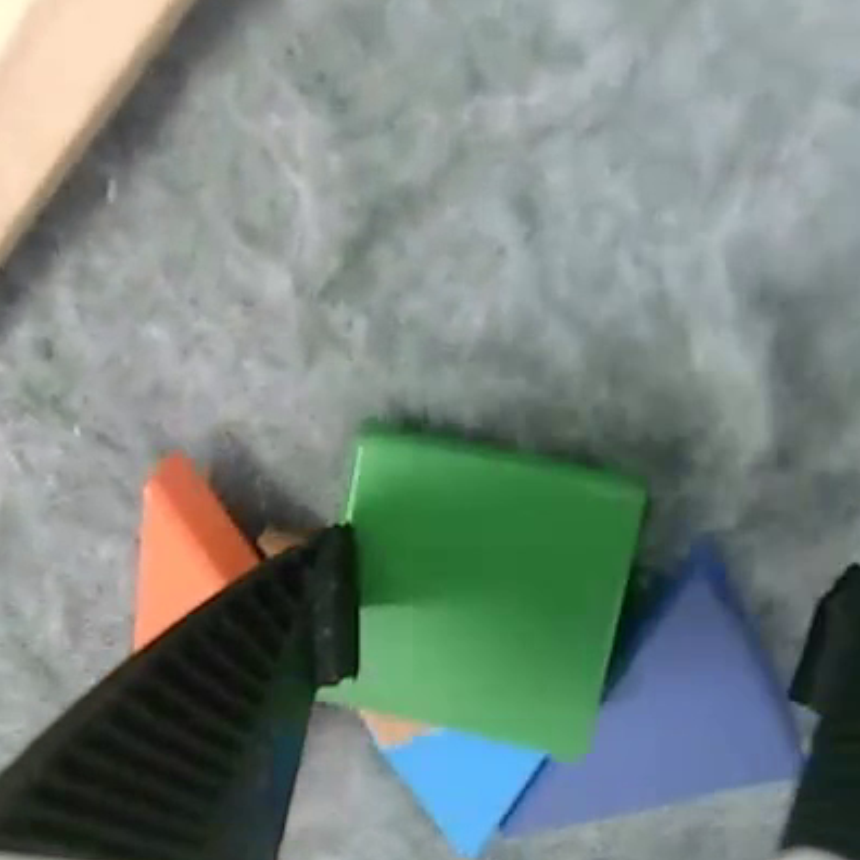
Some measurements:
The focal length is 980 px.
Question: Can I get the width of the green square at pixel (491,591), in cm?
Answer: Around 3.3 centimetres, I'd say.

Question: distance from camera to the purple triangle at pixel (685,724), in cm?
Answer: Looks like 13.3 centimetres.

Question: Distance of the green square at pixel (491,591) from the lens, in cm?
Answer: Somewhere near 12.3 centimetres.

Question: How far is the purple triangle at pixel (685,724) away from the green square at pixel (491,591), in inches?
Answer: About 1.4 inches.

